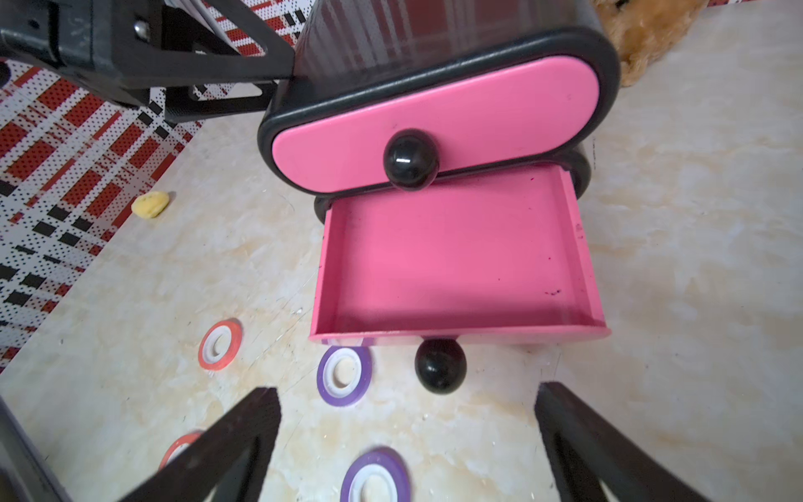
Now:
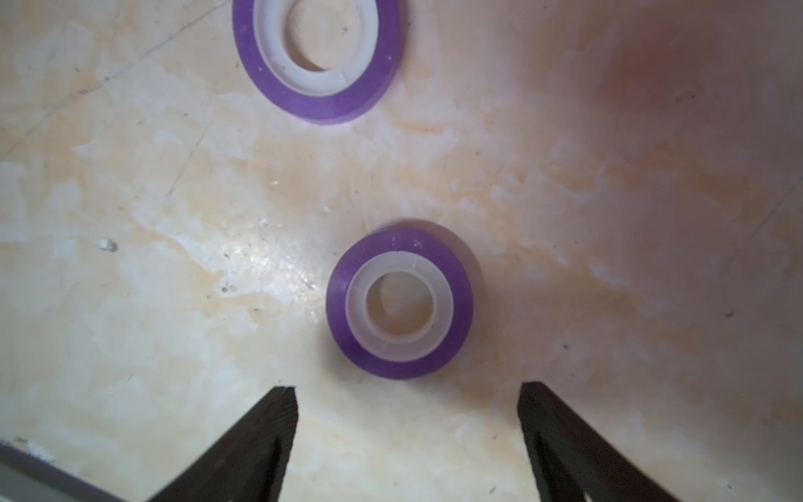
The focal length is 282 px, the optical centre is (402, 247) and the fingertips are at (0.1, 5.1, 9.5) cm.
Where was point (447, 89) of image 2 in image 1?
[388, 384]
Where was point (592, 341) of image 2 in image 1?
out of view
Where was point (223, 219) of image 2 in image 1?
[302, 458]
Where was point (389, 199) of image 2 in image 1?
[369, 437]
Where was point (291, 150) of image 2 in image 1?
[332, 420]
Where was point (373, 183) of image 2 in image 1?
[362, 431]
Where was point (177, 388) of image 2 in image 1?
out of view
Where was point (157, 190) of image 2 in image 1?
[280, 447]
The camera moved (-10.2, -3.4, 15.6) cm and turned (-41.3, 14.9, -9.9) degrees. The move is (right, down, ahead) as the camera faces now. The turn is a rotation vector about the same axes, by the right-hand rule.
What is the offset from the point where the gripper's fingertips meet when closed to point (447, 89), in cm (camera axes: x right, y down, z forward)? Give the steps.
Match in image 1: (388, 384)
Lens distortion: small
Without the rotation = (388, 384) rotated by (41.3, -14.9, 9.9) degrees = (307, 159)
Parallax in x = 307 - 447 = -140 px
Pixels from centre = 307 - 402 = -95 px
Depth = (focal length × move right - pixels from centre × move ahead) / parallax = (282 × (-10.2) - (-95) × 15.6) / (-140) = (-2876.4 - (-1482)) / (-140) = -1394.4 / (-140) = 10.0 cm
Right of the camera ≈ 1.6 cm
Down from the camera ≈ -5.2 cm
Offset = (right, down, depth) - fingertips = (1.6, -5.2, 10.0) - (0.1, 5.1, 9.5) = (1.5, -10.3, 0.5) cm
Between the fingers? no
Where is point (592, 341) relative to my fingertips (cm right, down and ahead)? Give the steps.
Match in image 1: out of view, so can't triangulate
Depth by eye ≈ 11.5 cm
Right of the camera ≈ 7.8 cm
Down from the camera ≈ 3.6 cm
Offset = (right, down, depth) - fingertips = (7.8, 3.6, 11.5) - (0.1, 5.1, 9.5) = (7.7, -1.5, 2.0) cm
Between the fingers? no
